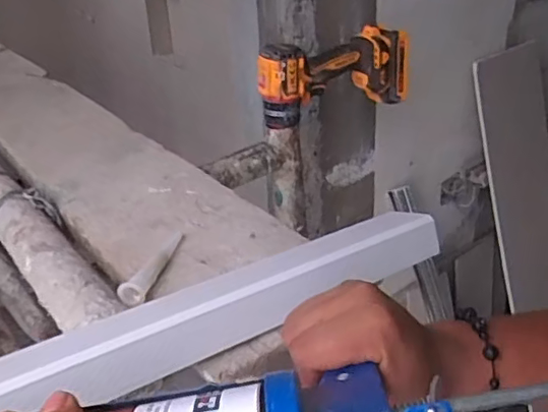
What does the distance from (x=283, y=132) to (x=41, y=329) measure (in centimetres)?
43.3

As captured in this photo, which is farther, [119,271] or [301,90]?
[301,90]

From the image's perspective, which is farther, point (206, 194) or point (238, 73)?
point (238, 73)

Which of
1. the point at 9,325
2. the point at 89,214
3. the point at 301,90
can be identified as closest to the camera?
the point at 9,325

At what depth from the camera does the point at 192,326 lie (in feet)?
1.306

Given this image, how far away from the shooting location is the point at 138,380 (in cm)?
38.4

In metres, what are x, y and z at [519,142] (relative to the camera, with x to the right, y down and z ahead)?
(0.684, -0.175, 1.520)

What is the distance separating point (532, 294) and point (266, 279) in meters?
1.508

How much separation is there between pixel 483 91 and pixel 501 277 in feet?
1.918

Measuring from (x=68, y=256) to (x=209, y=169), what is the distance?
0.290 metres

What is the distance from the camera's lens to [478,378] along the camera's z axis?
13.28 inches

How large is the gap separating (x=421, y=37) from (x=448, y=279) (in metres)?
0.674

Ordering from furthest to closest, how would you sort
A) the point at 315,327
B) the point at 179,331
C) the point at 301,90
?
the point at 301,90, the point at 179,331, the point at 315,327

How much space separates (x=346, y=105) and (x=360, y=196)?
0.696ft

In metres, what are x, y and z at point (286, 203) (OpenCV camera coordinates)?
(0.020, -0.004, 0.878)

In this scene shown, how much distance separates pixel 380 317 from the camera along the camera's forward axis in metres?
0.310

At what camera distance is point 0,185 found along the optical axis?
658 millimetres

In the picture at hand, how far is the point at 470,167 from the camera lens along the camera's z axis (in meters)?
1.501

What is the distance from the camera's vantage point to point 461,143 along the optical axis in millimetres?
1468

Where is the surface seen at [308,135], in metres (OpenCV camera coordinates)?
(0.066, -0.133, 1.062)

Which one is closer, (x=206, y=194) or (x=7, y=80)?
(x=206, y=194)

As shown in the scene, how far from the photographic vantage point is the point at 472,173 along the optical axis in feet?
4.724

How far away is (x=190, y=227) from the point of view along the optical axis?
1.851 ft
